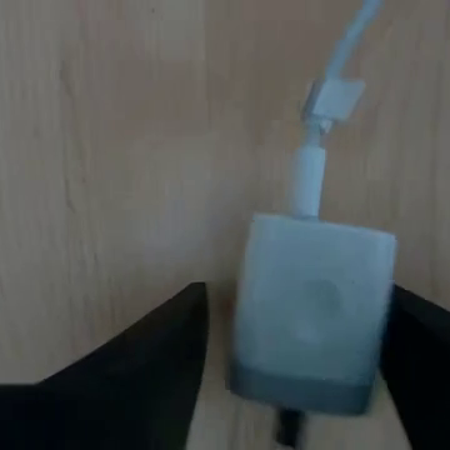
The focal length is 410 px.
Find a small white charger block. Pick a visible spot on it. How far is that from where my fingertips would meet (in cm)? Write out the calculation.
Where the fingertips would meet: at (287, 295), depth ≈ 10.9 cm
Small white charger block: at (315, 279), depth ≈ 8.8 cm
Ahead = object depth - fingertip depth = 8.8 - 10.9 = -2.1 cm
Right of the fingertips ≈ 0.4 cm
Down from the fingertips ≈ -0.7 cm
Total distance = √(ahead² + right² + down²) = √((-2.1)² + 0.4² + (-0.7)²) = 2.2 cm
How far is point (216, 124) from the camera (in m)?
0.112
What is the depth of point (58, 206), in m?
0.114
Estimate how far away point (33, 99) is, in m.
0.115
